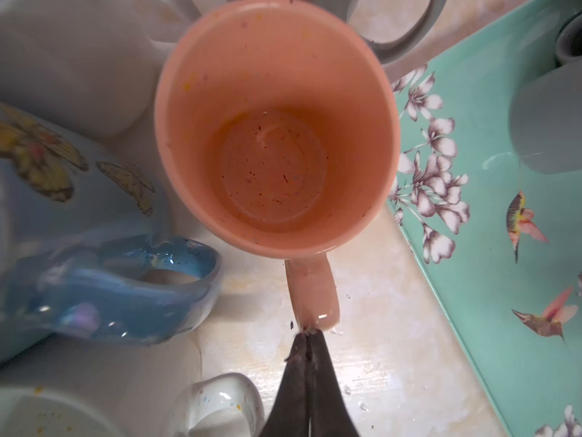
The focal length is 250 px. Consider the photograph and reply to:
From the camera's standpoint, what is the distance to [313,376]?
0.07 metres

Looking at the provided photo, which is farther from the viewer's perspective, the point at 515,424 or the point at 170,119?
the point at 515,424

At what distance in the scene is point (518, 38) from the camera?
0.20 m

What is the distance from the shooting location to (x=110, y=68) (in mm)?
124

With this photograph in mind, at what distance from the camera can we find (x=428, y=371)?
0.657 ft

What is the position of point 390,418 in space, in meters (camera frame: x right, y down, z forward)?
(0.080, 0.150, 0.197)

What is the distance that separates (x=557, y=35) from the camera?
0.20m

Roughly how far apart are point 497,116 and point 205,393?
0.29 m

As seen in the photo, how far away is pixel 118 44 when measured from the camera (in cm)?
12.2

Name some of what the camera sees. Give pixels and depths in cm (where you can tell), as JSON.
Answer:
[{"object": "teal tray", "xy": [520, 321], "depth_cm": 20.5}, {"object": "blue mug", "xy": [47, 226], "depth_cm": 7.0}, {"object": "peach mug", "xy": [277, 151]}, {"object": "marbled tabletop", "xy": [365, 303], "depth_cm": 19.2}]

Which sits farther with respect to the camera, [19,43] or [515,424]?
[515,424]

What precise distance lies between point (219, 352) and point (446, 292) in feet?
0.60

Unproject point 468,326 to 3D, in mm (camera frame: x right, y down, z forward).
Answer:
(150, 85, 200)

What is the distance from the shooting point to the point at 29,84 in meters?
0.10

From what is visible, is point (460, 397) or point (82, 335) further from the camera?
point (460, 397)

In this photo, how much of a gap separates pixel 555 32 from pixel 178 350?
1.266ft

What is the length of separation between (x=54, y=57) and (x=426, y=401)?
30.4cm

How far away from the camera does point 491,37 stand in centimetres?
19.0
